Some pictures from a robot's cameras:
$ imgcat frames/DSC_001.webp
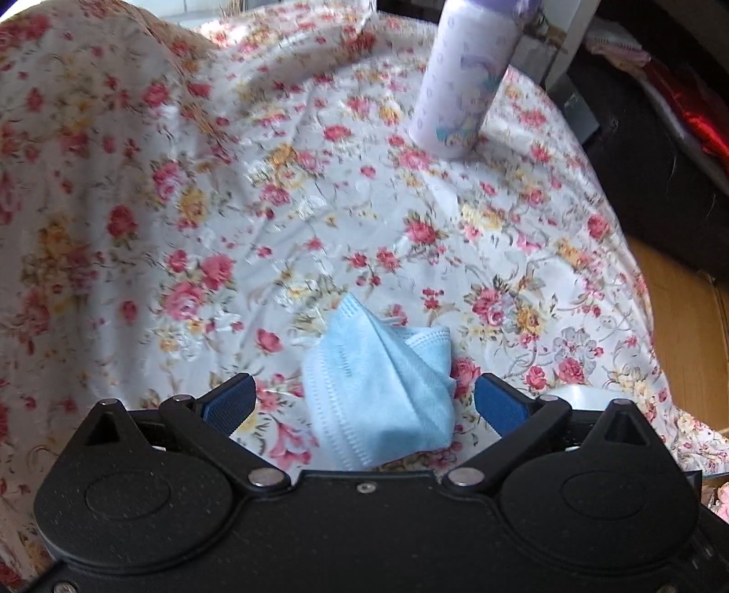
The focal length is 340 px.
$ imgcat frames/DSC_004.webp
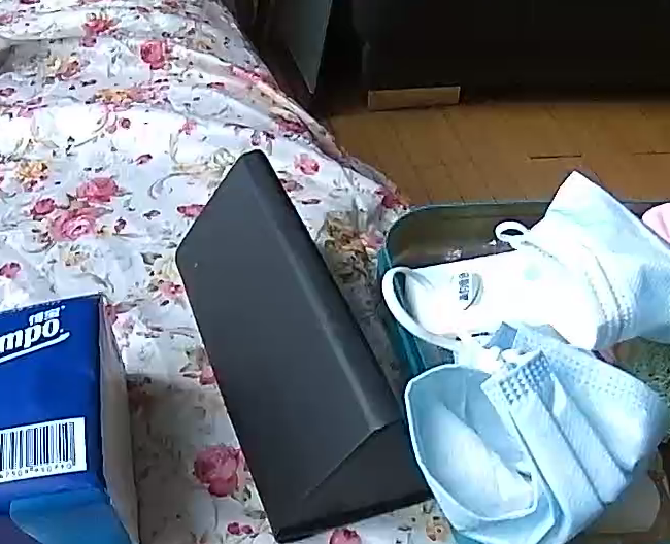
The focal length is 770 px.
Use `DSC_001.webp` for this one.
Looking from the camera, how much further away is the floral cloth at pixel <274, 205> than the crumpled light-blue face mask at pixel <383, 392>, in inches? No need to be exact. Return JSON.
{"result_in": 4}
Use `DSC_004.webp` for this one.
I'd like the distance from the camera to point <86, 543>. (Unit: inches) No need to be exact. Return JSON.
{"result_in": 10}
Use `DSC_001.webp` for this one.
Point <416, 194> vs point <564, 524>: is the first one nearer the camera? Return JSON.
{"result": false}
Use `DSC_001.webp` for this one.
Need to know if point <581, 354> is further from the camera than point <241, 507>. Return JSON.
{"result": true}
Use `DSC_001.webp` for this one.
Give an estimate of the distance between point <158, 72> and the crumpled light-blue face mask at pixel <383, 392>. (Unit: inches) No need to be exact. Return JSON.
{"result_in": 11}
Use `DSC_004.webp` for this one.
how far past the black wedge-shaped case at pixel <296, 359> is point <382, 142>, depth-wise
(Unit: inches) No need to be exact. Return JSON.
{"result_in": 34}
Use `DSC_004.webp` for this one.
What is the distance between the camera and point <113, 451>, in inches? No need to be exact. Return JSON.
{"result_in": 10}
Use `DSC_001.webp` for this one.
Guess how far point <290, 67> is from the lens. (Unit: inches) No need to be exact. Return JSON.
{"result_in": 12}
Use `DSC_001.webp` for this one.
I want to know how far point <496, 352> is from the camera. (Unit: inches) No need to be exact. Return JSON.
{"result_in": 8}
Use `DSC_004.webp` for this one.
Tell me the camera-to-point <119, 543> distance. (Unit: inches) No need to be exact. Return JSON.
{"result_in": 10}
